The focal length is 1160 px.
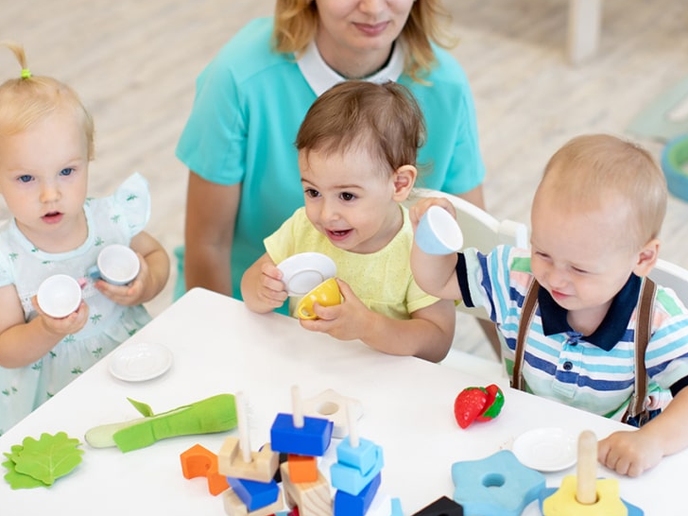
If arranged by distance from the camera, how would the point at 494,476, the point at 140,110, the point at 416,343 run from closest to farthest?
the point at 494,476 < the point at 416,343 < the point at 140,110

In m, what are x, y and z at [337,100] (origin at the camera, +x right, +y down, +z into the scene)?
(-0.01, -0.20, 1.51)

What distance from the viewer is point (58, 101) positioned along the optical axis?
1.59 metres

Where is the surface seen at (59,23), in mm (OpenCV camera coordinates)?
(-937, -772, 3801)

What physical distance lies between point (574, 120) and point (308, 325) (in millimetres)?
1919

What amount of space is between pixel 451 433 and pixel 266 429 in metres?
0.21

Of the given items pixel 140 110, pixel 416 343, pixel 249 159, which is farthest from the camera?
pixel 140 110

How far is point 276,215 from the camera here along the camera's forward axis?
6.48 ft

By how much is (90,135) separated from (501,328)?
25.4 inches

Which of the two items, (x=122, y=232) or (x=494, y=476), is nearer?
(x=494, y=476)

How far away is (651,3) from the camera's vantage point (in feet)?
12.3

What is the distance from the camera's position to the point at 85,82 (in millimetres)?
3477

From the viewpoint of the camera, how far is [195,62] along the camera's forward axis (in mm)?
3556

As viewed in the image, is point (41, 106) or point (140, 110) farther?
point (140, 110)

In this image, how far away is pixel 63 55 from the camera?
11.8ft

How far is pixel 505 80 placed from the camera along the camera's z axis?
3369 millimetres

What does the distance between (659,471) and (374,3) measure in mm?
841

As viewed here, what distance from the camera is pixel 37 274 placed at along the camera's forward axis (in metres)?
1.66

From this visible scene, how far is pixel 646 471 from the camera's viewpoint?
122cm

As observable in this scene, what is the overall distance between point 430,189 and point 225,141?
34 cm

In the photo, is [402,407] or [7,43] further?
[7,43]

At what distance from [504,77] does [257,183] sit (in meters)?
1.61

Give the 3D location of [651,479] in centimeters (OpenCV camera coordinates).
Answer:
(32, 23, 121)
